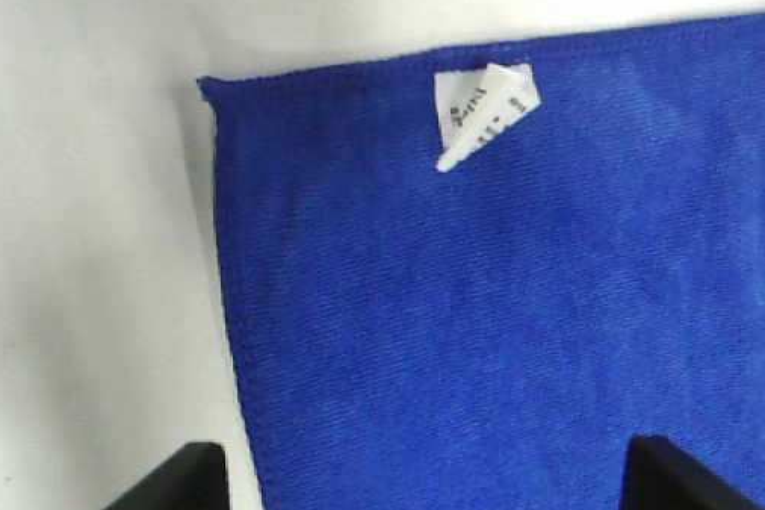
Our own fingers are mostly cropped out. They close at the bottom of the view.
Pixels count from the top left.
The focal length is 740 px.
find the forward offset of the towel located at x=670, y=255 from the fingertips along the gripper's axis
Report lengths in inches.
3.9
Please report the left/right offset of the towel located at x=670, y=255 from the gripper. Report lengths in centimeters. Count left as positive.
-7.1
